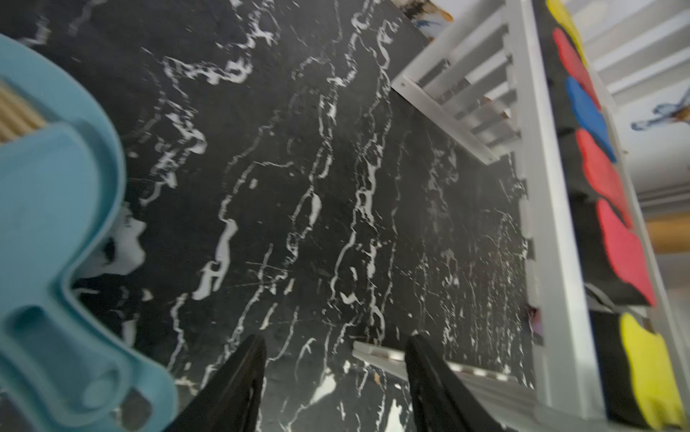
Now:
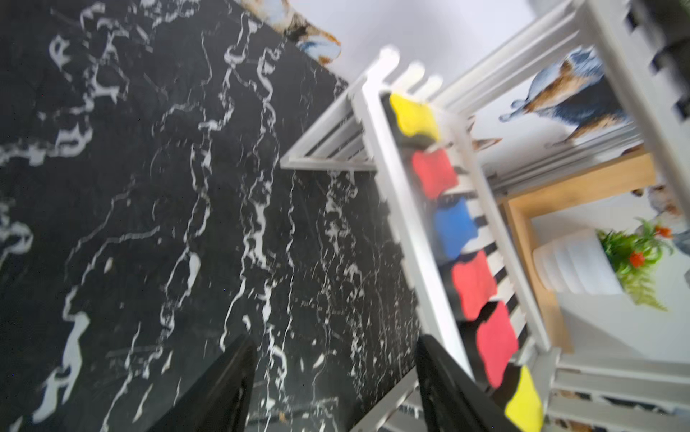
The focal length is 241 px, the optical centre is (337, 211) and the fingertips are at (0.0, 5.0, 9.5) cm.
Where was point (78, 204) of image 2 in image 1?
[237, 125]
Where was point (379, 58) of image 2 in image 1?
out of view
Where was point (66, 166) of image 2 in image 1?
[232, 91]
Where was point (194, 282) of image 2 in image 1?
[315, 220]
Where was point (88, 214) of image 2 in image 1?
[242, 135]
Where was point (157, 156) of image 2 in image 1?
[295, 98]
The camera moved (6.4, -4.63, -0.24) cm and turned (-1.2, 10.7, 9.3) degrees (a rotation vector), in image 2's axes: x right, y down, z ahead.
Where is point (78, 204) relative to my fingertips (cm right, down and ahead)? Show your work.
Match in image 1: (237, 125)
Lens distortion: small
Without the rotation = (237, 125) rotated by (1.2, -10.7, -9.3) degrees = (163, 133)
Shift in x = 163 - 78 = 85 px
Pixels from centre = 163 - 337 = -174 px
Depth = (focal length · move right - pixels from centre · move ahead) / shift = (241 · 6.4 - (-174) · (-0.24)) / 85 = (1542.4 - 41.76) / 85 = 1500.64 / 85 = 17.7 cm
Right of the camera = (x - centre x) · depth / focal length = (78 - 337) · 17.7 / 241 = -19.0 cm
Down from the camera = (y - centre y) · depth / focal length = (204 - 211) · 17.7 / 241 = -0.5 cm
Offset = (right, down, depth) - fingertips = (-19.0, -0.5, 17.7) - (0.0, 5.0, 9.5) = (-19.0, -5.5, 8.2) cm
Between the fingers? no
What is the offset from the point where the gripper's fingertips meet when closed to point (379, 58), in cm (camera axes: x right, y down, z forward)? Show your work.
Match in image 1: out of view, so can't triangulate
Depth by eye ≈ 18.6 cm
Right of the camera ≈ 3.2 cm
Down from the camera ≈ -11.0 cm
Offset = (right, down, depth) - fingertips = (3.2, -11.0, 18.6) - (0.0, 5.0, 9.5) = (3.2, -16.0, 9.1) cm
Between the fingers? no
